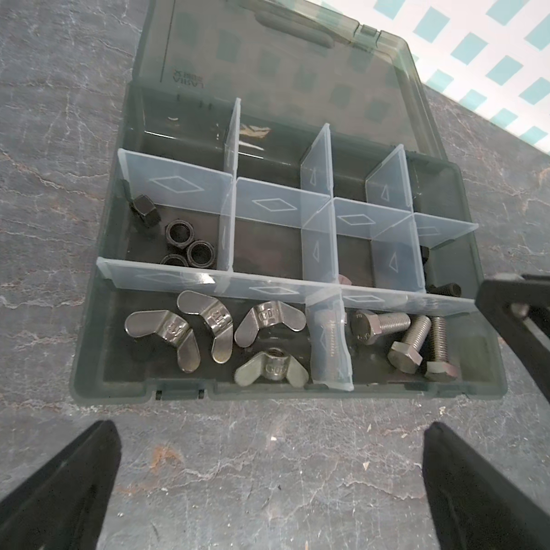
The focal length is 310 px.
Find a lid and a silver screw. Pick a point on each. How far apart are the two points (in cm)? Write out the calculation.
Lid: pixel (314, 69), depth ~ 34.7 cm
Silver screw: pixel (405, 358), depth ~ 24.6 cm
Offset across the image ~ 28.1 cm
Depth offset = 34.7 - 24.6 = 10.1 cm
Distance = sqrt(offset across the image**2 + depth offset**2) = sqrt(28.1**2 + 10.1**2) = 29.9 cm
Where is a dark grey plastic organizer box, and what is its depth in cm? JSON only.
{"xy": [280, 142], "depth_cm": 26.8}
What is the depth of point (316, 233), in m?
0.241
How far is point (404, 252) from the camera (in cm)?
24.8
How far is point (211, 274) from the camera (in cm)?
18.0
